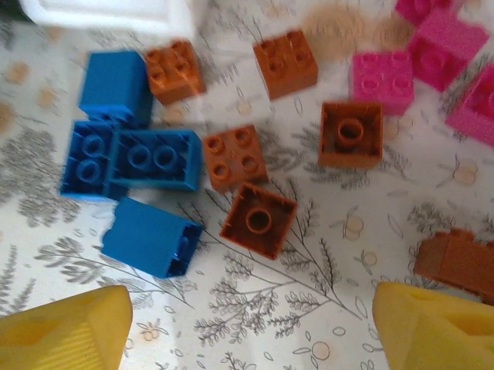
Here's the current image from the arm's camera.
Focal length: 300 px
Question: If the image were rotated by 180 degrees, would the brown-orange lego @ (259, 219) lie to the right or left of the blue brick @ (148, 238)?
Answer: left

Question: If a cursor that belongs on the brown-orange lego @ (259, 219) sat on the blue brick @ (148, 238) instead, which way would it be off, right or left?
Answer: left

